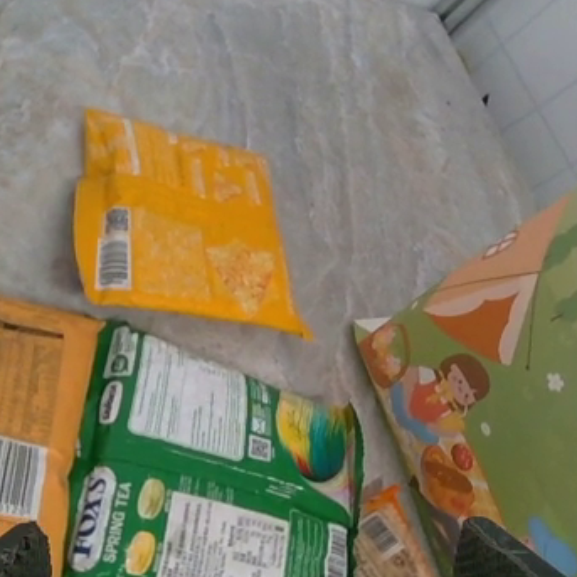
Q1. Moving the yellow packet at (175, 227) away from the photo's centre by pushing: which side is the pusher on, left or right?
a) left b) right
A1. b

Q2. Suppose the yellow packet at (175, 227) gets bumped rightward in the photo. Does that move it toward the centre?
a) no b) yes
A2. b

